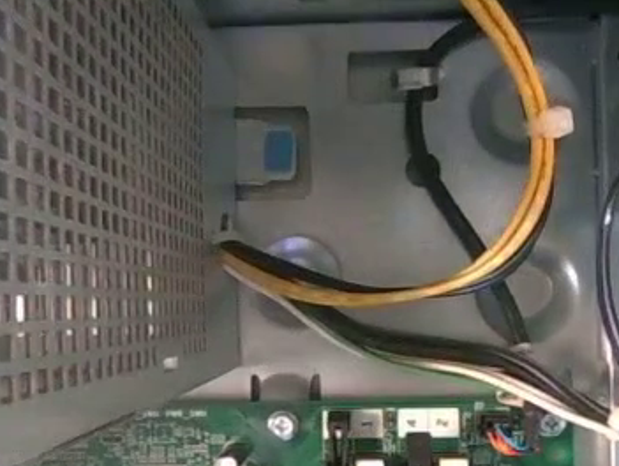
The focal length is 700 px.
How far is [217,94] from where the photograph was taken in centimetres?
18.3

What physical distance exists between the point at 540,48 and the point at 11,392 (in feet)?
0.582

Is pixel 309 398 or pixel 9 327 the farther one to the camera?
pixel 309 398

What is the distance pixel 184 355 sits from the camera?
0.460 feet

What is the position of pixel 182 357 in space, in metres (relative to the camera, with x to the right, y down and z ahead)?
(-0.025, 0.025, 0.139)

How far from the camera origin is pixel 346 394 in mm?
196

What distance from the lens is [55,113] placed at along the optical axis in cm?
8.6

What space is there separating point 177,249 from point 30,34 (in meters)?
0.065

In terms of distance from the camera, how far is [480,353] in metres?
0.182

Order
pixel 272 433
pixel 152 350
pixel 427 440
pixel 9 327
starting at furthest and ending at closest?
pixel 272 433
pixel 427 440
pixel 152 350
pixel 9 327

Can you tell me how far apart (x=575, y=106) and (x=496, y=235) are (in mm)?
43

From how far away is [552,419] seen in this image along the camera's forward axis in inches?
7.12

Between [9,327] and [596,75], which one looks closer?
[9,327]

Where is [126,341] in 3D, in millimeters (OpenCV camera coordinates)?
(-28, 17, 108)

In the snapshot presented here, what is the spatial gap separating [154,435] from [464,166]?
11.6 centimetres

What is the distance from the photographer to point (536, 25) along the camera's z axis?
0.667 ft

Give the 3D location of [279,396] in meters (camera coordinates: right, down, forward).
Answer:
(-0.008, 0.046, 0.194)

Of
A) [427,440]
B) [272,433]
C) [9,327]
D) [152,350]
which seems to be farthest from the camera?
[272,433]

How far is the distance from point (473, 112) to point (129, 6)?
0.115 m

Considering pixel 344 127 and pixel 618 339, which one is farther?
pixel 344 127

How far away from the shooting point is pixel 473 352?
0.183 metres

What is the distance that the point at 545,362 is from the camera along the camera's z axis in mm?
194
